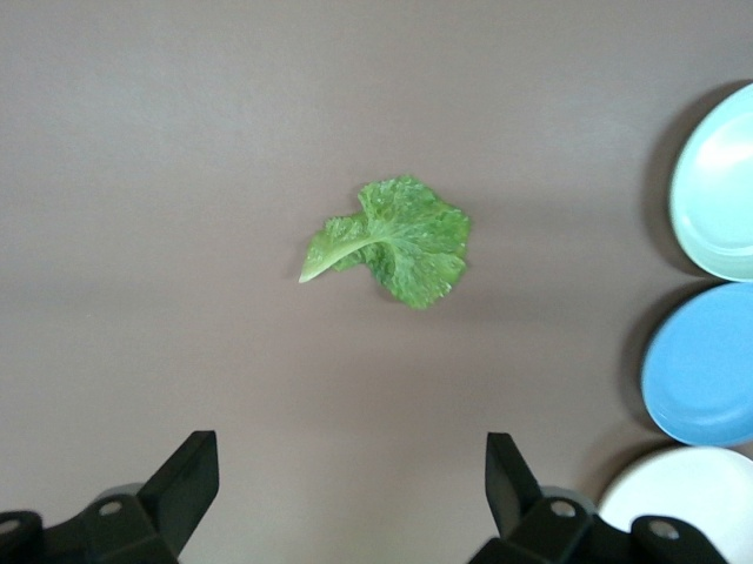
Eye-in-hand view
Q1. Where's the lettuce at [408, 235] relative to the claw, left or right?
A) right
B) left
A1. A)

Q2. Robot, how far forward along the gripper's pointing direction is the lettuce at [408, 235] from your fingertips?
A) 53.3 cm
B) 28.8 cm
C) 15.5 cm
D) 8.4 cm
A2. B)

Q3. Along the tool's up/down axis, how far is the lettuce at [408, 235] from the gripper's pointing line?
A) down: 8.7 cm
B) up: 8.7 cm
A3. B)

